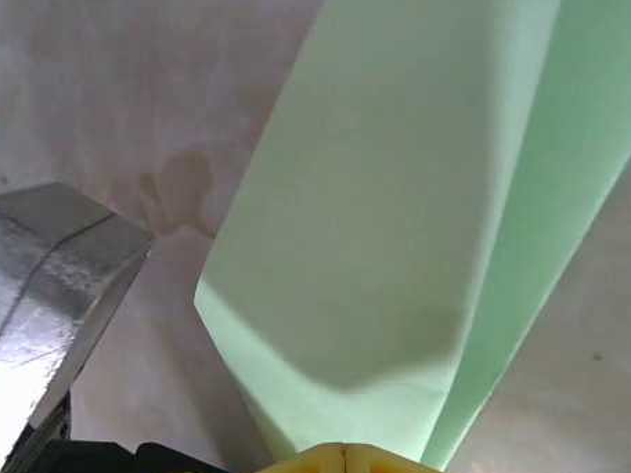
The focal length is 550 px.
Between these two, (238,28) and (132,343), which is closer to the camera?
(238,28)

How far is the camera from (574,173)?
0.096 m

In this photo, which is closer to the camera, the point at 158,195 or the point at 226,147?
the point at 226,147

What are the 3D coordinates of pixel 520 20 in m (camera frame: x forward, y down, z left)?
(0.102, -0.040, -0.039)

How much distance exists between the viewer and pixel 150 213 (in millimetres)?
187

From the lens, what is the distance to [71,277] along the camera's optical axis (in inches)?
3.25

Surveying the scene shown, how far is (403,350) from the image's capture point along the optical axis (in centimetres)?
12.0

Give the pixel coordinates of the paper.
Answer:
[408, 205]

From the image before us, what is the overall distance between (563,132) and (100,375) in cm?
19.2

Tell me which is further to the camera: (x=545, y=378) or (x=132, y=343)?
(x=132, y=343)

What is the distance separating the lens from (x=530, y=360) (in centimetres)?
10.2

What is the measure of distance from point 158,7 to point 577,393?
0.164 metres

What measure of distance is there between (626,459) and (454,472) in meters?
0.036

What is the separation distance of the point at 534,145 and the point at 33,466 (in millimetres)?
125

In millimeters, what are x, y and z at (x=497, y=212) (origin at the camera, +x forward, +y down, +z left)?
(107, -5, -36)

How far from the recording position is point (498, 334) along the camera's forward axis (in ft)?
0.351

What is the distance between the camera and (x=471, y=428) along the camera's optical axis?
11.1cm

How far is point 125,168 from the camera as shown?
196mm
